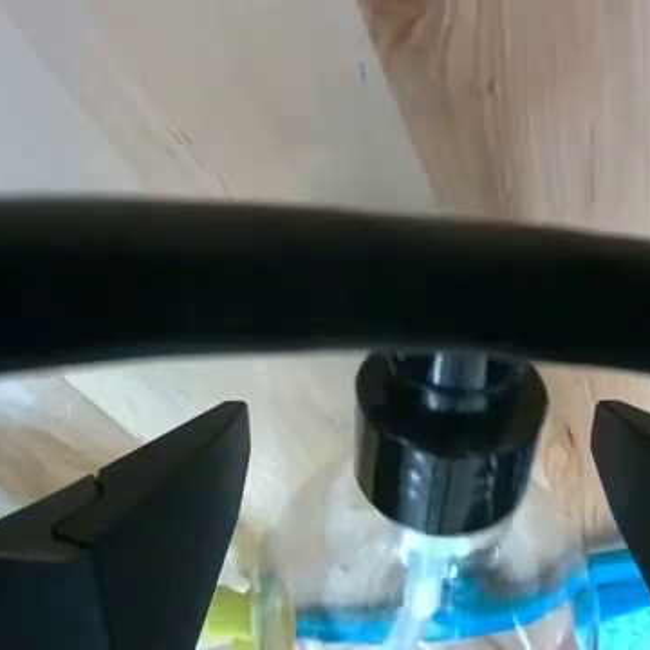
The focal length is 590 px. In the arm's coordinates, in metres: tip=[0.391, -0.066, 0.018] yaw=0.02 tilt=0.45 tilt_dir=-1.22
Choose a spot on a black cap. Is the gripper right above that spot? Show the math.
Black cap: pixel (443, 457)
Spot straight below the gripper: (426, 432)
Error right in the image ≈ -0.002 m
Error up in the image ≈ 0.016 m, after correcting for the viewing angle (in raw pixels, the point is below the landing spot)
Image right, in the arm's axes = (cos(yaw), sin(yaw)) = (cos(0.02), sin(0.02)) = (1.000, 0.020)
Image up, in the arm's axes = (-sin(yaw), cos(yaw)) = (-0.020, 1.000)
Move = error right × image right + error up × image up = -0.002 × (1.000, 0.020) + 0.016 × (-0.020, 1.000) = (-0.002, 0.016) m
Goal = tip + move = (0.391, -0.066) + (-0.002, 0.016) = (0.389, -0.050) m
Distance to move = √((-0.002)² + 0.016²) = 0.016 m
Lined up (within 0.02 m)? 0.016 < 0.02, so yes
